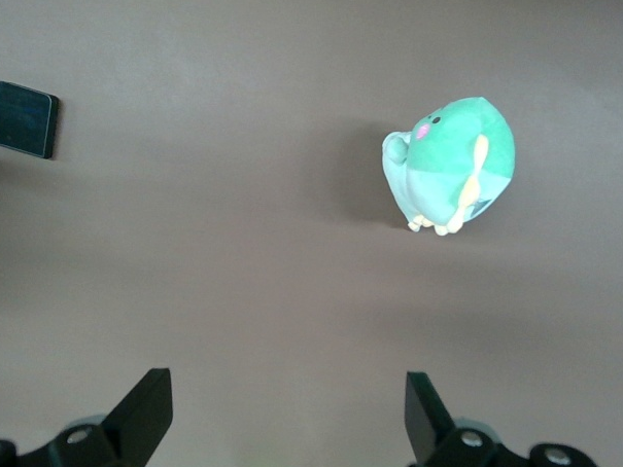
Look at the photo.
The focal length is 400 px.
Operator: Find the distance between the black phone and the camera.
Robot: 536 mm
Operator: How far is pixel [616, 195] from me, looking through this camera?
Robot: 543 mm
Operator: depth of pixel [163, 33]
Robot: 518 mm
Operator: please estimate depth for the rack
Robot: I don't see the rack anywhere in the frame.
